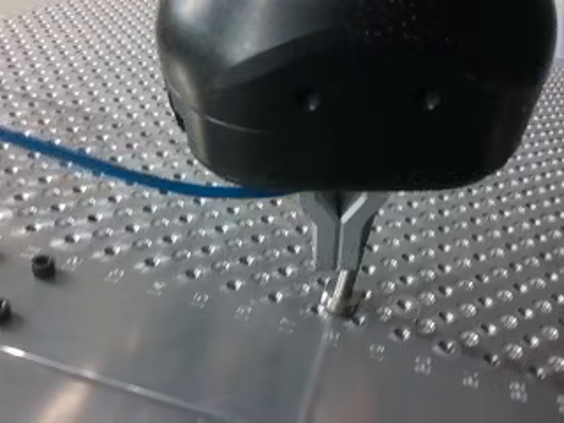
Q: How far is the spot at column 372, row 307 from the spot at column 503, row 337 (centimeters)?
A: approximately 6.3 centimeters
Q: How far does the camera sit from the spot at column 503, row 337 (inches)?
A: approximately 9.8 inches
